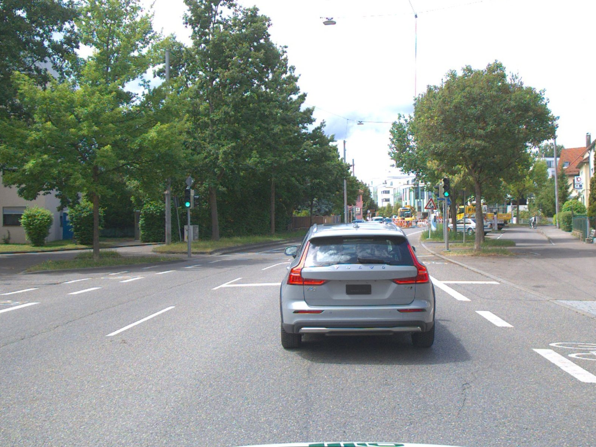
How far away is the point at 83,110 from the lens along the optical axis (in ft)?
78.5

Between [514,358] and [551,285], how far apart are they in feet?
25.5

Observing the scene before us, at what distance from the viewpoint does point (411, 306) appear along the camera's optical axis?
642 cm

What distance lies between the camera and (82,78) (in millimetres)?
26000

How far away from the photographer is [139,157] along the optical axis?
2574 cm

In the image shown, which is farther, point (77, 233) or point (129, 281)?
point (77, 233)

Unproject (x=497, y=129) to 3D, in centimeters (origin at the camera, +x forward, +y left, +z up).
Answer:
(2189, -737, 330)

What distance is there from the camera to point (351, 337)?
6.93 meters

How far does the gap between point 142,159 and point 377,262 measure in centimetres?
1942

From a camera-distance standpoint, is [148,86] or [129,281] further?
[148,86]

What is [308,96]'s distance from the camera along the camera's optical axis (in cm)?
5019

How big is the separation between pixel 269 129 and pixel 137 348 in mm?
27024

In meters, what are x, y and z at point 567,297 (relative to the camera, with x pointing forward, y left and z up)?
(11.68, -5.32, -1.40)

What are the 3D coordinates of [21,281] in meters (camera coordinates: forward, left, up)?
(19.03, 8.56, -1.72)

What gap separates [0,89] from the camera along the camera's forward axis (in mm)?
25148

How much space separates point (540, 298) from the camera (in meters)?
11.7

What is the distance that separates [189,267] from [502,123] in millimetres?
12990

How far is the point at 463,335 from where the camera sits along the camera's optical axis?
8.06 metres

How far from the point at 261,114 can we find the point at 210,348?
27.8 m

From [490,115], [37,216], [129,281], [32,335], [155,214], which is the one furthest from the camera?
[155,214]

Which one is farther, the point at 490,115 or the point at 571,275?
the point at 490,115

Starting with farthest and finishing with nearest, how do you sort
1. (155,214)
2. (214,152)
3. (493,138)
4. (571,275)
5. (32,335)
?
(155,214), (214,152), (493,138), (571,275), (32,335)

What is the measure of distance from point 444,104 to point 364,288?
1775 centimetres
